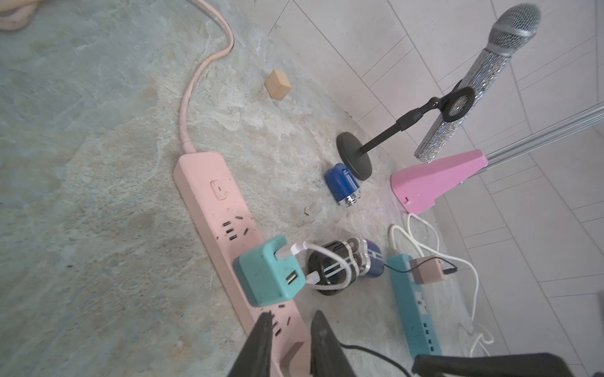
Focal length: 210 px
how much farther the surface at (410, 194) is than the surface at (260, 348)	51.6cm.
the surface at (136, 53) z-depth	22.3cm.
viewer distance to the surface at (46, 328)	10.8cm.
line length the surface at (181, 270) to the surface at (136, 53)	21.8cm.
